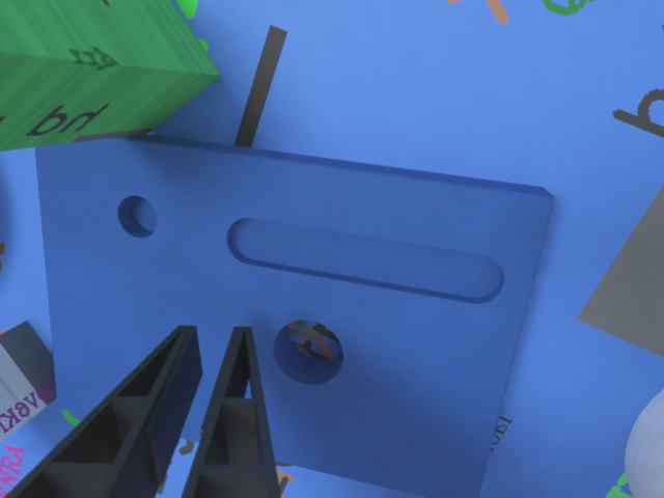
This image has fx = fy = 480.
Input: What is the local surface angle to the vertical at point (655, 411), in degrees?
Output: 1 degree
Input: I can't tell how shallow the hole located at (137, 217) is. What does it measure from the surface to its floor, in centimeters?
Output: 0.7 centimetres
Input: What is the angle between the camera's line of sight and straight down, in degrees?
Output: 21 degrees
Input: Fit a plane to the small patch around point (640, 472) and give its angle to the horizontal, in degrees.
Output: 89 degrees
